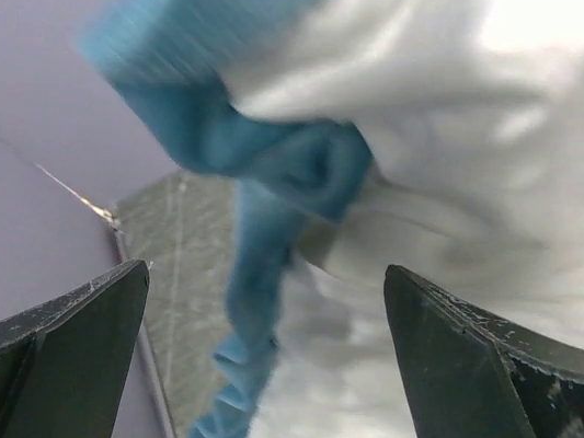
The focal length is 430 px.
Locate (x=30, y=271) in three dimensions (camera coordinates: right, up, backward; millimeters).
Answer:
(-326, -65, -514)

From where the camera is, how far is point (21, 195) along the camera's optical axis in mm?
574

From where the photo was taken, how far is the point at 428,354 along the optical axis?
10.7 centimetres

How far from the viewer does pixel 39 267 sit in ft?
1.76

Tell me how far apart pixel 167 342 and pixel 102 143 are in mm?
337

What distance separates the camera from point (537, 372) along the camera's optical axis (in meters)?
0.06

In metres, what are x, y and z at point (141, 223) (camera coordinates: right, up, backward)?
(-0.274, -0.009, -0.768)

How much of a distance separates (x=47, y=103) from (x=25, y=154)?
0.337 feet

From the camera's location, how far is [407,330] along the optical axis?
0.13 metres

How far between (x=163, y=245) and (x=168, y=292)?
88 millimetres

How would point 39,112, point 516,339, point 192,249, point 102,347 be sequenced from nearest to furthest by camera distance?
1. point 516,339
2. point 102,347
3. point 39,112
4. point 192,249

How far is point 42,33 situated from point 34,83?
0.08 meters

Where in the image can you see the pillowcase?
(290,164)

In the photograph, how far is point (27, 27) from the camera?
1.631ft

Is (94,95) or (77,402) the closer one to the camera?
(77,402)

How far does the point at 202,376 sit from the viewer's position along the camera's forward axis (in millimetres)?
620

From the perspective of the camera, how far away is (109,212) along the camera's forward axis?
0.80 metres

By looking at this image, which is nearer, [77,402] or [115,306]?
[77,402]
